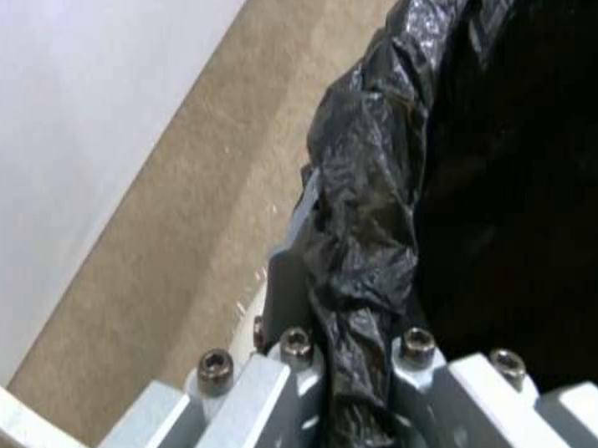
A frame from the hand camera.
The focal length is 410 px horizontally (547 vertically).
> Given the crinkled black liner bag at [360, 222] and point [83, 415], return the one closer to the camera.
the crinkled black liner bag at [360, 222]
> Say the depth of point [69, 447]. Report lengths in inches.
15.9 in
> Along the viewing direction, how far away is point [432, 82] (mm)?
123 mm
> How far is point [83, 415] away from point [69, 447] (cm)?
6.0 cm
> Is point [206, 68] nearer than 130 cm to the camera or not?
yes
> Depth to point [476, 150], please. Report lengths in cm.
19.5 cm
